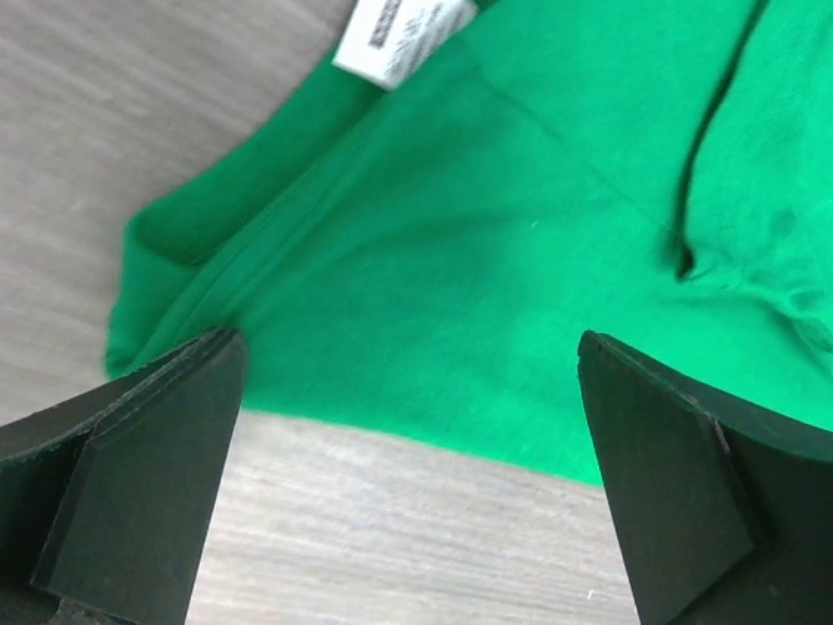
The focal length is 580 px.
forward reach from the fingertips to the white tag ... 65 mm
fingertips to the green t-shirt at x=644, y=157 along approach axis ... 67 mm
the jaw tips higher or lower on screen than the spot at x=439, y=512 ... higher
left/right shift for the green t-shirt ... 76 mm right
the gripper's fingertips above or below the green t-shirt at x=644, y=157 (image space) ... below
